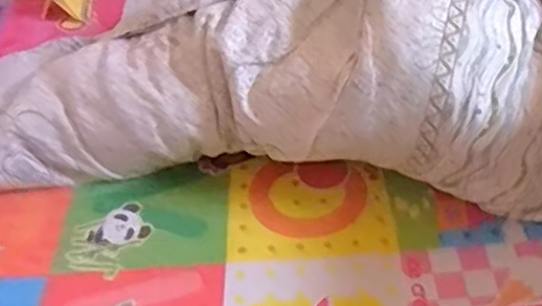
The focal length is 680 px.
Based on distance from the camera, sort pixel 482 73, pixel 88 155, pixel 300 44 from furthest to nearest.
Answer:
pixel 88 155 → pixel 300 44 → pixel 482 73

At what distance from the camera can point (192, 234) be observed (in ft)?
2.856

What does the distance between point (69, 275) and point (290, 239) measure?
10.61 inches

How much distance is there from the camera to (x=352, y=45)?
752 millimetres

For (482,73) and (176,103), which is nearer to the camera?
(482,73)

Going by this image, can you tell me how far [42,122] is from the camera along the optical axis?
933 millimetres

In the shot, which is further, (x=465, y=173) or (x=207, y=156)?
(x=207, y=156)

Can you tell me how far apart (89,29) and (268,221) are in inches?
23.44

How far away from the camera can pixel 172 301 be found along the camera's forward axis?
803 millimetres

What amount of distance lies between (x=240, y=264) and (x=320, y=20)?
1.034 ft

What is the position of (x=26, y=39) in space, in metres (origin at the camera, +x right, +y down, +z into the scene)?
(-0.438, -0.206, 1.264)

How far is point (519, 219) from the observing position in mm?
865

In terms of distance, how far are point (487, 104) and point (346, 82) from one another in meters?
0.155

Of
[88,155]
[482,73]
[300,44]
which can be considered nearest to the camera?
[482,73]

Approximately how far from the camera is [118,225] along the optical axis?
2.927 ft

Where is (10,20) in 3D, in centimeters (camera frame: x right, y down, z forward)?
(-46.1, -23.8, 125.2)

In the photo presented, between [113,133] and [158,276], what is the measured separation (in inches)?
7.39

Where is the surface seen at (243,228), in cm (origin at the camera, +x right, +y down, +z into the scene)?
(-3.3, 9.6, 87.4)

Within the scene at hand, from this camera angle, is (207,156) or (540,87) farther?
(207,156)

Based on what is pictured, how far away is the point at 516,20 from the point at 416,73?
141mm

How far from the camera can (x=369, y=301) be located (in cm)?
78.8

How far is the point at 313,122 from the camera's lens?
774mm

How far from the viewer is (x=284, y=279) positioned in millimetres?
823
